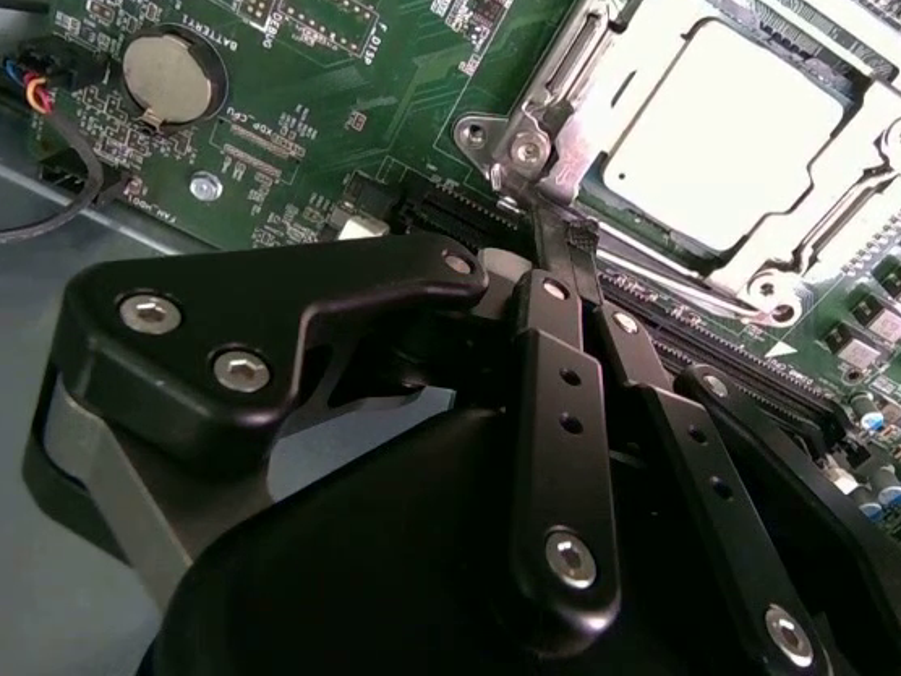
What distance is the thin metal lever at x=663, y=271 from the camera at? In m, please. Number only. 0.166
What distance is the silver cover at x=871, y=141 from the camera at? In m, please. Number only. 0.142
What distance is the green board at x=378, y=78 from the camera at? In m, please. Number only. 0.146
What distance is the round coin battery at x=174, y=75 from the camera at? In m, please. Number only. 0.142
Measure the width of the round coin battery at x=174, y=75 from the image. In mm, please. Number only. 23
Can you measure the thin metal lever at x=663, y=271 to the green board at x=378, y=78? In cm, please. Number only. 8.5
